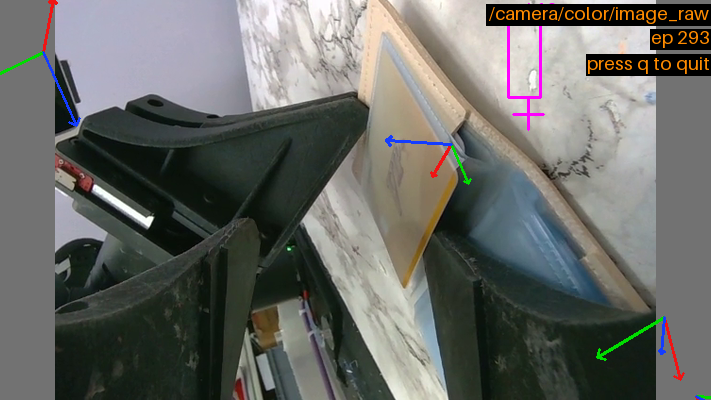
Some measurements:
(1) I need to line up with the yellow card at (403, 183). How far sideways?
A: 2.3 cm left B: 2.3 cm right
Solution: B
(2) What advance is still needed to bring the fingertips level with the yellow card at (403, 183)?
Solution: 0.8 cm
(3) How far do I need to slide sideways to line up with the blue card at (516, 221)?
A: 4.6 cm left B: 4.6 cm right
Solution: B
